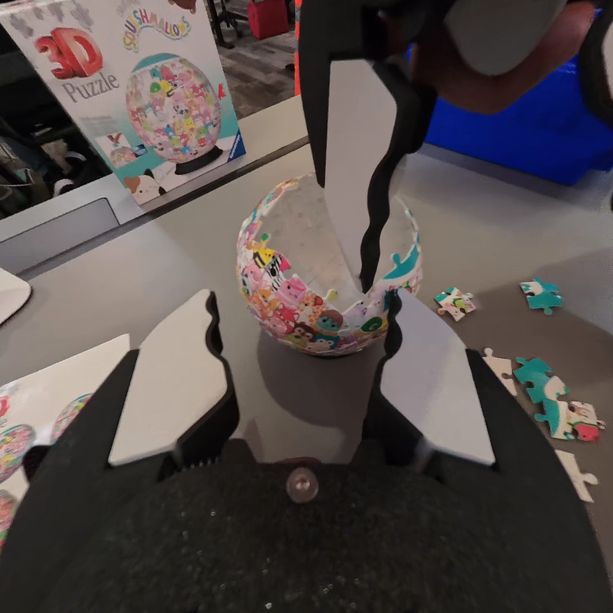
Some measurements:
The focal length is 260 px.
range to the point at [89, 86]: 277mm.
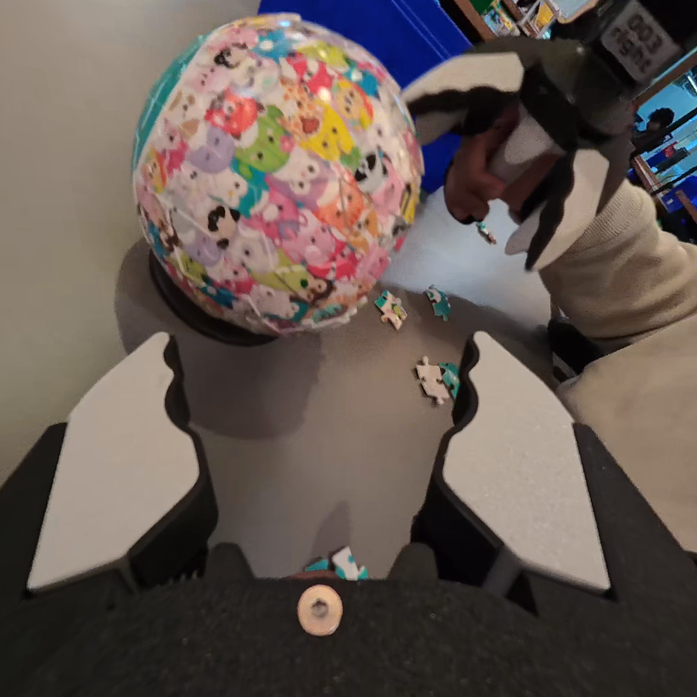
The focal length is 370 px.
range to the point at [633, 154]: 3110mm.
